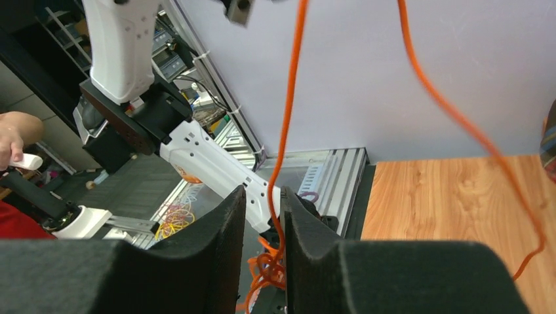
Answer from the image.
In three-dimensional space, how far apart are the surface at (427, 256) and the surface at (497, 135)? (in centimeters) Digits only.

63.7

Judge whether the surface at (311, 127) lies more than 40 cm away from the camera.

yes

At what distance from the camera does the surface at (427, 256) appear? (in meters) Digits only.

0.033

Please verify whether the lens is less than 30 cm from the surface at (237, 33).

no

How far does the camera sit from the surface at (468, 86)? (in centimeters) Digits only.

49.1

